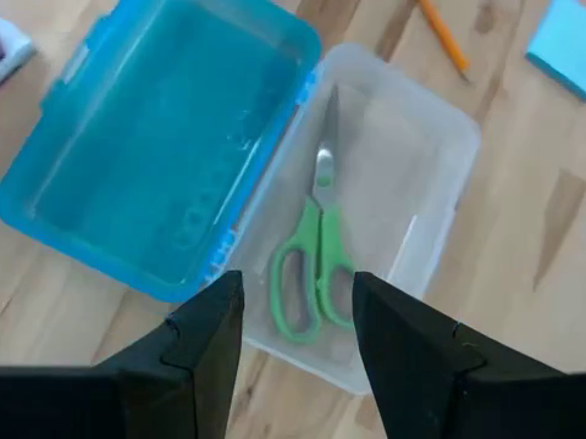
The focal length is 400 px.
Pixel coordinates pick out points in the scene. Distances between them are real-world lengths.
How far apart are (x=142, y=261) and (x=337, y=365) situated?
16.1cm

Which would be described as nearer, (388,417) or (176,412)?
(176,412)

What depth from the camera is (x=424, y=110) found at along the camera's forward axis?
0.315 metres

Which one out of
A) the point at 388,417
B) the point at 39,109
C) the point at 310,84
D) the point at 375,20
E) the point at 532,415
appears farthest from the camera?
the point at 375,20

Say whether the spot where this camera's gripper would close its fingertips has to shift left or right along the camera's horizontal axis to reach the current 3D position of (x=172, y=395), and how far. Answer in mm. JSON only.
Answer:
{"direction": "left", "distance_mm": 18}

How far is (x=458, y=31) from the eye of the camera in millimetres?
364

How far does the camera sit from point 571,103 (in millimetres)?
386

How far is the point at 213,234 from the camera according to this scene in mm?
282

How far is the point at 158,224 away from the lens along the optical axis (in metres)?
0.274

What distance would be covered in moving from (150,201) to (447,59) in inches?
11.11

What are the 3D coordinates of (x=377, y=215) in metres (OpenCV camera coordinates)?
(0.067, -0.003, 0.319)

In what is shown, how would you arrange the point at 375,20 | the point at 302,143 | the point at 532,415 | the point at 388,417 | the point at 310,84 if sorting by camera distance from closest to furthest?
the point at 532,415, the point at 388,417, the point at 310,84, the point at 302,143, the point at 375,20

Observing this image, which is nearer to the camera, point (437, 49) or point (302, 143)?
point (302, 143)

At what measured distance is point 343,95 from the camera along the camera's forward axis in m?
0.322

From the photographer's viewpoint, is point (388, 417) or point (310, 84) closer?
point (388, 417)

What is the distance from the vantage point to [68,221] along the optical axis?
10.21 inches

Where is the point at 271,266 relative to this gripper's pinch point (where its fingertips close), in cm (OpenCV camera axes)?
(-1.9, 1.5, 18.2)

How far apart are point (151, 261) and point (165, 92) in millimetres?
125

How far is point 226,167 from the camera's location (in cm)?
29.2

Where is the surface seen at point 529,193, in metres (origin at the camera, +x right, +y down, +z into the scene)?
(0.208, -0.023, 0.360)

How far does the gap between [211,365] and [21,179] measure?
24.7cm

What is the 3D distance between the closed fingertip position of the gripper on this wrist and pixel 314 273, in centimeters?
18.7

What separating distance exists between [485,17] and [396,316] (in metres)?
0.392

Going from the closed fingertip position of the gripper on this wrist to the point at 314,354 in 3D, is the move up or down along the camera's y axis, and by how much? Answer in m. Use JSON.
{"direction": "down", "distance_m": 0.079}

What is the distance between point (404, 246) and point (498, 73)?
18.9 cm

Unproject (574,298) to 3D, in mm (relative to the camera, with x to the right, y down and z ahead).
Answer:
(246, 69, 358)

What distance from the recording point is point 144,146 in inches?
10.97
